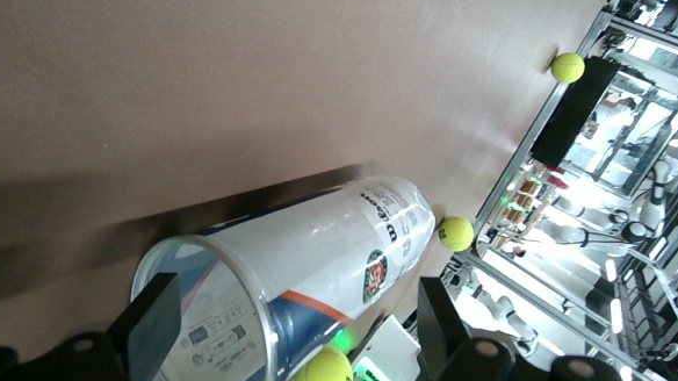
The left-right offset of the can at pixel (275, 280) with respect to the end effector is 10 millimetres left.
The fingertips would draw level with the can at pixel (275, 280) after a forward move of 10 millimetres.
